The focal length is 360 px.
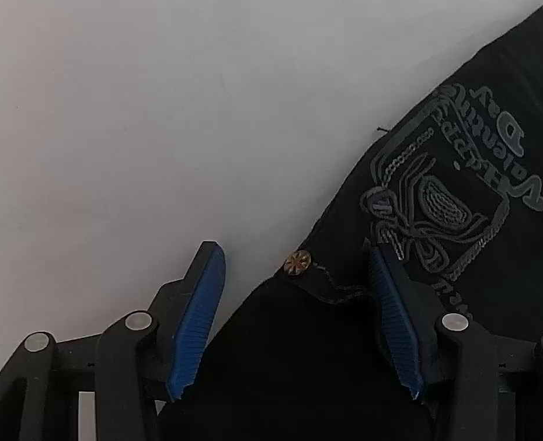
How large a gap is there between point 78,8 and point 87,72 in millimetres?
43

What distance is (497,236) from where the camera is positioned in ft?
0.359

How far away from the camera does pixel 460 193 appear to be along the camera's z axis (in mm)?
119

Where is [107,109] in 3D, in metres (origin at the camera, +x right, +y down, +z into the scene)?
(-0.063, -0.040, 0.123)

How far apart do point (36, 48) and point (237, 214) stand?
12.2cm

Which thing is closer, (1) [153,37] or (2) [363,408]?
(2) [363,408]

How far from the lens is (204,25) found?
13.6 centimetres

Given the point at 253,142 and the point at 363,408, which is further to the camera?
the point at 253,142

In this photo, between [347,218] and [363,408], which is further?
[347,218]

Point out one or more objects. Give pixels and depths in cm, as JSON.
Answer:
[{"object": "small brass button", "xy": [297, 263], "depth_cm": 11.7}, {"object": "grey embroidered emblem", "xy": [452, 192], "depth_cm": 12.0}]

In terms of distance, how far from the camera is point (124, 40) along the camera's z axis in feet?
0.428

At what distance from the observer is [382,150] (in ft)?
0.418

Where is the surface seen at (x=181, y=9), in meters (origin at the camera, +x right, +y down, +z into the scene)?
(-0.042, -0.092, 0.137)

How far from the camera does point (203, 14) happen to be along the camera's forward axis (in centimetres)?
13.7

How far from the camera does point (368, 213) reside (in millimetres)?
120

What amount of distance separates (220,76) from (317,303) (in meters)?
0.091

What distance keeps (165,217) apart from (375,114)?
88 millimetres

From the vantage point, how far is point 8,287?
0.104 meters
